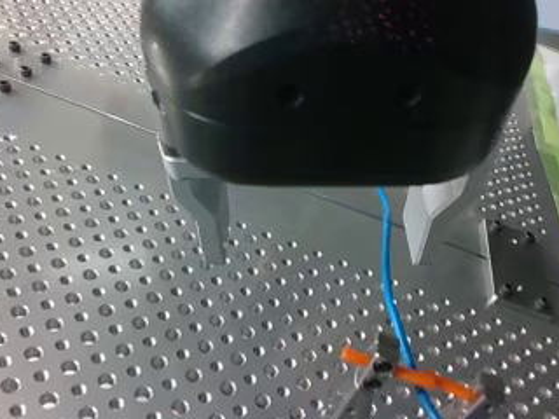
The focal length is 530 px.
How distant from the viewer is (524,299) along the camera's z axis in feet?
1.34

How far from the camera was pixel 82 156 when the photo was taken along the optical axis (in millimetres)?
398

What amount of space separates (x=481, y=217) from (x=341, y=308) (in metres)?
0.20

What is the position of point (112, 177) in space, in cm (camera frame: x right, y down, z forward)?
(-12.3, -2.4, 39.2)

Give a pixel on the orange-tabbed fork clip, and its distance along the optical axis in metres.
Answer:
[427,379], 0.123 metres

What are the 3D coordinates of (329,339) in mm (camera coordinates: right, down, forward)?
(31, 82, 332)

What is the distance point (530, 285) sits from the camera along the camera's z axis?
0.42 m

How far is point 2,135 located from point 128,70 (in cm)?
15.1

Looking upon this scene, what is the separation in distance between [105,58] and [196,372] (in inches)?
13.47

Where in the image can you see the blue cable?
[386, 280]

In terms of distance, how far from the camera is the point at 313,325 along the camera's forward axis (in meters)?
0.34

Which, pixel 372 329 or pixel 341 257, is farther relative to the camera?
pixel 341 257

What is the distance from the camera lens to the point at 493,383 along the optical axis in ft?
0.41

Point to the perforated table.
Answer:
(35,262)

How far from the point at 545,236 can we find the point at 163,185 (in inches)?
13.78

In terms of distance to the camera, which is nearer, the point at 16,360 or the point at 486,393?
the point at 486,393

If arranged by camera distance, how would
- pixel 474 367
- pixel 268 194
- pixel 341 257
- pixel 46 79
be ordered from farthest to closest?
pixel 46 79, pixel 268 194, pixel 341 257, pixel 474 367

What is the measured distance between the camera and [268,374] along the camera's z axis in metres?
0.30

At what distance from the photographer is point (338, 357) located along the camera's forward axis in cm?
32.4

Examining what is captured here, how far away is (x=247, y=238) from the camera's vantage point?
38.4 centimetres
